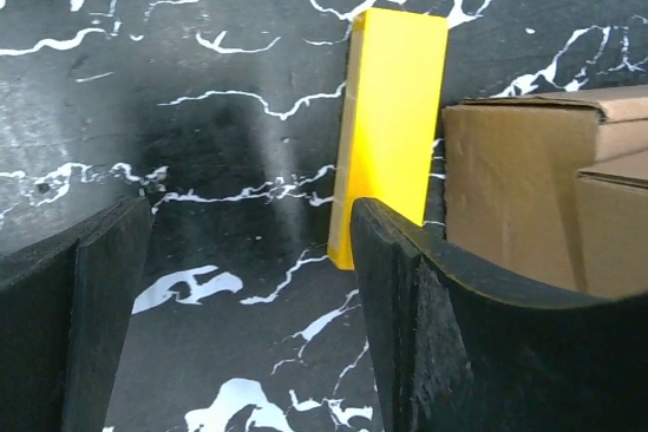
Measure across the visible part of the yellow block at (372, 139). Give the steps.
True span ≈ 3.1 cm
Edge pixels: (340, 136), (432, 147)
Apparent span = sqrt((432 - 340)^2 + (147 - 136)^2) = 93 px
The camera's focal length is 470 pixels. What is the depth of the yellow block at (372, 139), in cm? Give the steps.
Depth = focal length * true span / apparent span = 470 * 3.1 / 93 = 15.7 cm
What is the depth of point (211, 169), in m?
0.160
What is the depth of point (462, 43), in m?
0.170
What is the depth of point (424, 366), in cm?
8.6
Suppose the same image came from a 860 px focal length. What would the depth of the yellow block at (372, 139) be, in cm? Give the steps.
Depth = focal length * true span / apparent span = 860 * 3.1 / 93 = 28.7 cm
